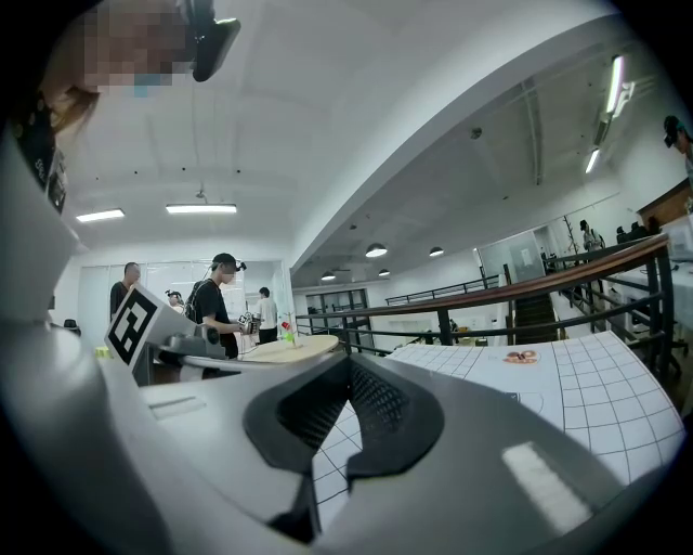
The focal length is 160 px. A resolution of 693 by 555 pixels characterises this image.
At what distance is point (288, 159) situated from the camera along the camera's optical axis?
226.1 cm

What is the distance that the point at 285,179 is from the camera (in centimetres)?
260.8

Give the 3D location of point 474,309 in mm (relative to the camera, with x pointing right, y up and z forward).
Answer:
(3780, -1063, 4142)

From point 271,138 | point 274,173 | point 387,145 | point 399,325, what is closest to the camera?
point 387,145

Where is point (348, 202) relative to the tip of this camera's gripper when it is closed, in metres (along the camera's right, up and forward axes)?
(0.000, 0.788, 1.483)

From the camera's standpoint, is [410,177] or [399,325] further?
[399,325]

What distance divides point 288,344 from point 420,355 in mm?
1225

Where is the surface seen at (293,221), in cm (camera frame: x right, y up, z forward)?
(-113.9, 108.9, 321.1)

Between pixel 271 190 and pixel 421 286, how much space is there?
5.151 m

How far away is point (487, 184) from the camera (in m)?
2.674

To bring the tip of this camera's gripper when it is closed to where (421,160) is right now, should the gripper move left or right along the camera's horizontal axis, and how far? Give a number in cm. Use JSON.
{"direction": "right", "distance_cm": 121.5}

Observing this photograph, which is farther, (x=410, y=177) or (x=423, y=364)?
(x=410, y=177)

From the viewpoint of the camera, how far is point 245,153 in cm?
194.0

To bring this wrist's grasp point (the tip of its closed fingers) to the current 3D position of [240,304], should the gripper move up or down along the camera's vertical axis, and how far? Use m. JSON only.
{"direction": "down", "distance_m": 0.560}

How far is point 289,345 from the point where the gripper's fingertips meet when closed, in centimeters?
153.1

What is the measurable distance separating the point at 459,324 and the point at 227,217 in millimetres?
6816

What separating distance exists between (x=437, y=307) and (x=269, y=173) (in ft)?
10.245

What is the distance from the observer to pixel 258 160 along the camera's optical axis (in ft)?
6.994

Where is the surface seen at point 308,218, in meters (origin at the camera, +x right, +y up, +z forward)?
(-0.656, 0.896, 2.512)

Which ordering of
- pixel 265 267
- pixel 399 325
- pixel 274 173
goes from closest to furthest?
pixel 274 173
pixel 265 267
pixel 399 325

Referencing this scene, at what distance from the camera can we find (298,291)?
5055 mm

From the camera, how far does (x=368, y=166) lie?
1.264 meters

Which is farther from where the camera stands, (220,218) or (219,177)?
(220,218)

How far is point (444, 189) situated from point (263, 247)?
13.395 ft

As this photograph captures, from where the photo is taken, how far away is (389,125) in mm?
1028

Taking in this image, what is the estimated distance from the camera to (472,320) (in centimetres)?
415.8

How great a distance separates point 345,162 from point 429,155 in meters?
1.619
